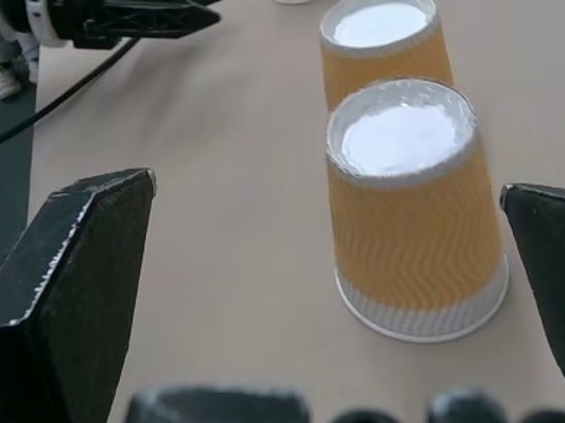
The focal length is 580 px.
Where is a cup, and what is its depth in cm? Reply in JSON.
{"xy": [421, 262], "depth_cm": 19.7}
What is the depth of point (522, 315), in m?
0.22
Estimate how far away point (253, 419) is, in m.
0.05
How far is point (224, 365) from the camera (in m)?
0.24
